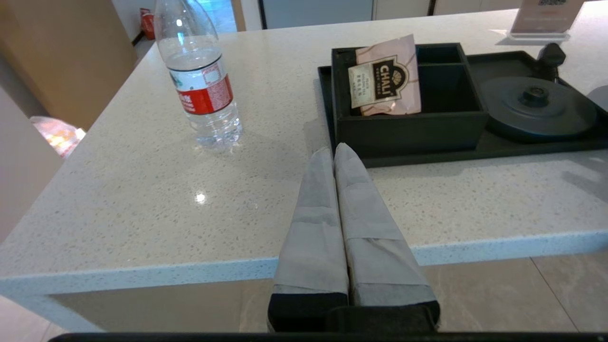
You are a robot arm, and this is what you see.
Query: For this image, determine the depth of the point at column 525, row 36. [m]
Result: 0.603
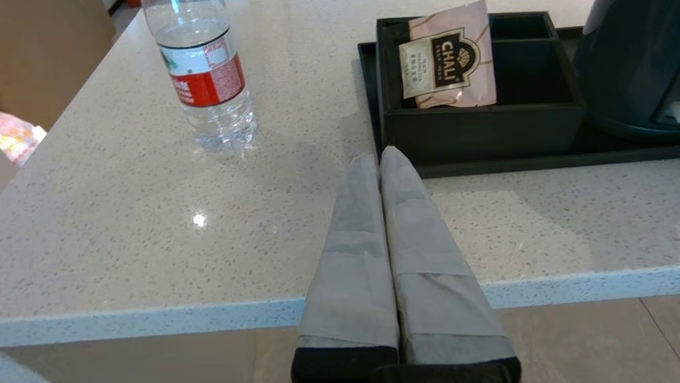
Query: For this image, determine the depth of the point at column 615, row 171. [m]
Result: 0.365
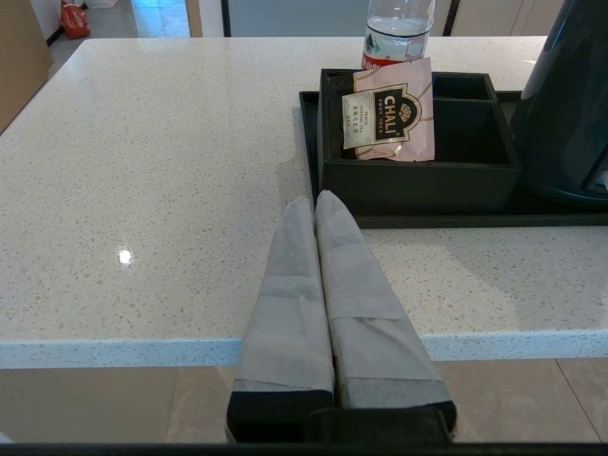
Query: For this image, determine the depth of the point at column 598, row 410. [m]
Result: 1.154
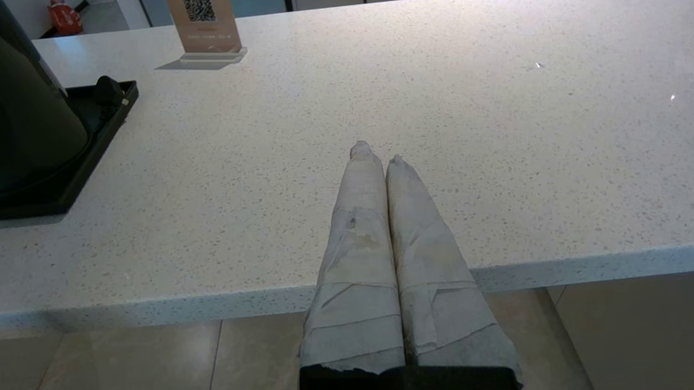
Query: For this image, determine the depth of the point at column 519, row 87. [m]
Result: 0.474
